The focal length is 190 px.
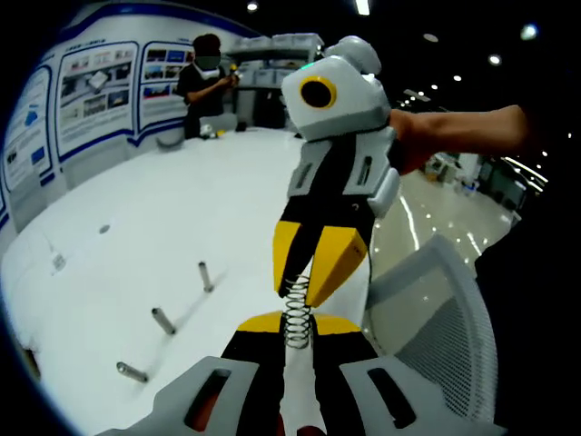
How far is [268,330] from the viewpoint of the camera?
0.265 feet

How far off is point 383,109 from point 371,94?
0.051ft

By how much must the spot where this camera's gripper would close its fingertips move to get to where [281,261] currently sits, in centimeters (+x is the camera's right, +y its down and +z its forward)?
(-1.1, -3.4, 0.2)

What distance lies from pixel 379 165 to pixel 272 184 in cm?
52.7

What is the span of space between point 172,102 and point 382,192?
2647 millimetres

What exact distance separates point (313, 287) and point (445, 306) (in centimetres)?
21.9

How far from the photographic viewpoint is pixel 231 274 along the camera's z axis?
0.306m

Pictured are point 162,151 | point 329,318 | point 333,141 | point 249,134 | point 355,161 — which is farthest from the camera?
point 249,134

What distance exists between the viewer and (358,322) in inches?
10.19

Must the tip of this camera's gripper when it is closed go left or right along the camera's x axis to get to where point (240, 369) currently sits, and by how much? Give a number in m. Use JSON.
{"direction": "left", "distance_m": 0.022}

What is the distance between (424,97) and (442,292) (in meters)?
6.911

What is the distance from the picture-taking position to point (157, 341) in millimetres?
177

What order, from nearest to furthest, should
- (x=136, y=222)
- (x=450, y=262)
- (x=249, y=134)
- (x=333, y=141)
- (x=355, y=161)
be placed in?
(x=355, y=161) < (x=333, y=141) < (x=450, y=262) < (x=136, y=222) < (x=249, y=134)

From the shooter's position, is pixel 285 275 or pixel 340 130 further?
pixel 340 130

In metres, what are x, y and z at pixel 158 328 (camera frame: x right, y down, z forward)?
(-0.193, 0.152, 0.194)

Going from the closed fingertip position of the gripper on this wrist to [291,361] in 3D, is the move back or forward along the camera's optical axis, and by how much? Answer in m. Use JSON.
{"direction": "forward", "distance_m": 0.085}

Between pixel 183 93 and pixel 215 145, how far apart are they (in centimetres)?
69.2

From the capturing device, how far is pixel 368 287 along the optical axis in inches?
12.71

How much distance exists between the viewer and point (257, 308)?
262mm

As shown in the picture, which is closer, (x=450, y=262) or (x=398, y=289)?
(x=450, y=262)

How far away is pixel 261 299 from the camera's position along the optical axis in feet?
0.909

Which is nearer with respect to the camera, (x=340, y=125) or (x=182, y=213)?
(x=340, y=125)

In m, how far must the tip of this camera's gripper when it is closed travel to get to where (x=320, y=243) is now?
0.049

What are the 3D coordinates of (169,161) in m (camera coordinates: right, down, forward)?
(-0.567, -0.278, 0.716)

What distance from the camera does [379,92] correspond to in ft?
0.348

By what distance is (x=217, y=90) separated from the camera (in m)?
1.145

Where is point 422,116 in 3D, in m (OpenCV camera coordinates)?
(0.129, -0.105, 0.139)
